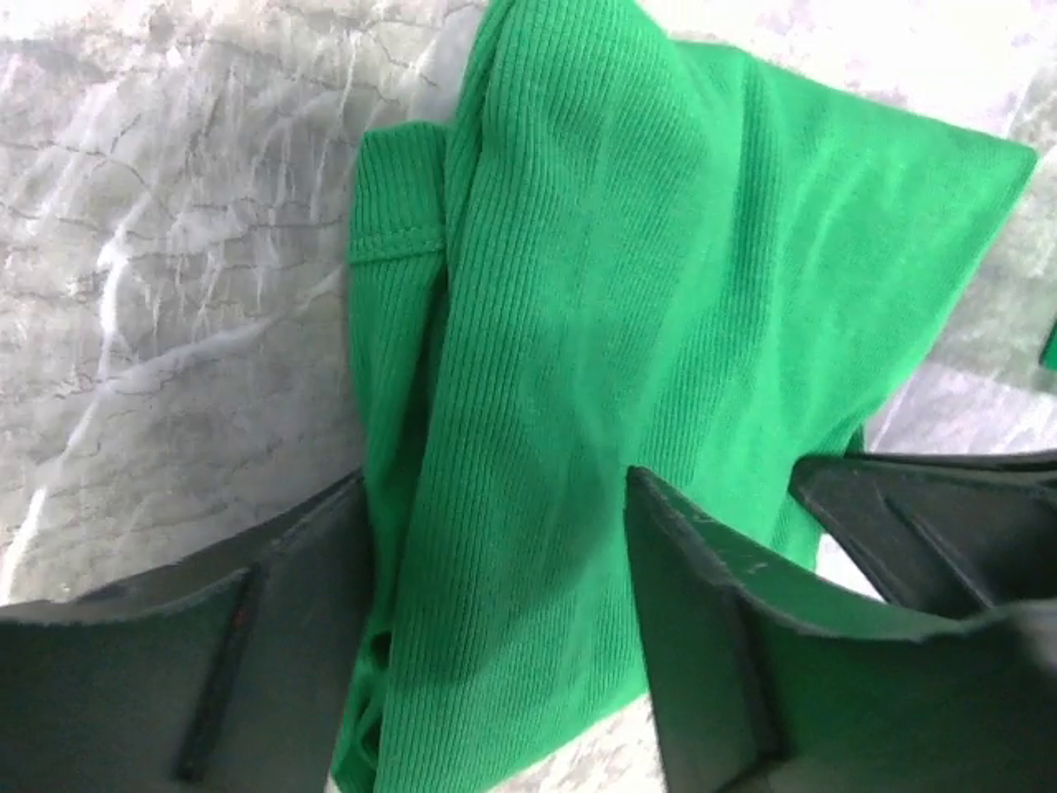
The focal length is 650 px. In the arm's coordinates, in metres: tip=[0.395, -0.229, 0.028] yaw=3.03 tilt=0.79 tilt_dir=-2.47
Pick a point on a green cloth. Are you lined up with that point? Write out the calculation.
Green cloth: at (666, 256)
Spot straight below the gripper: (500, 477)
Gap right in the picture ≈ 0.037 m
Gap up in the picture ≈ 0.049 m
Picture right, in the arm's axes = (cos(yaw), sin(yaw)) = (cos(3.03), sin(3.03)) = (-0.994, 0.111)
Picture up, in the arm's axes = (-sin(yaw), cos(yaw)) = (-0.111, -0.994)
Move = gap right * picture right + gap up * picture up = 0.037 * (-0.994, 0.111) + 0.049 * (-0.111, -0.994) = (-0.042, -0.045) m
Goal = tip + move = (0.395, -0.229) + (-0.042, -0.045) = (0.353, -0.274) m
Distance to move = sqrt((-0.042)^2 + (-0.045)^2) = 0.062 m
Lined up (within 0.02 m)? 0.062 >= 0.02, so no
